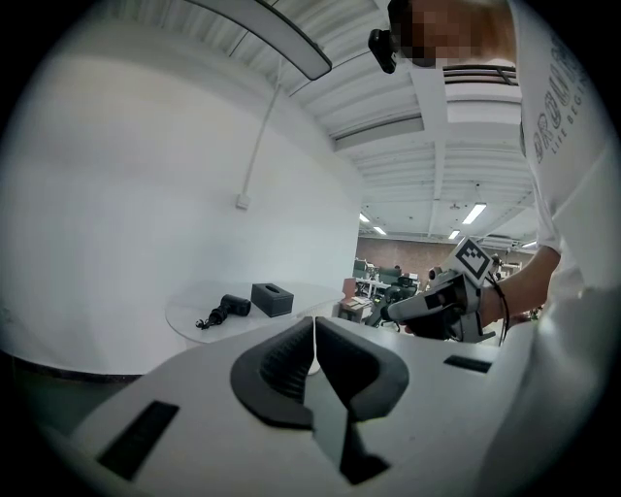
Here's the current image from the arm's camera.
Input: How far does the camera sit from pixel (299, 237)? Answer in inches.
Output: 54.5 inches
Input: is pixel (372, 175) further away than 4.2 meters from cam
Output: No
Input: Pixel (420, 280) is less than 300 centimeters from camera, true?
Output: No
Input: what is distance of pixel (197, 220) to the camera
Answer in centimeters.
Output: 72.8 centimeters
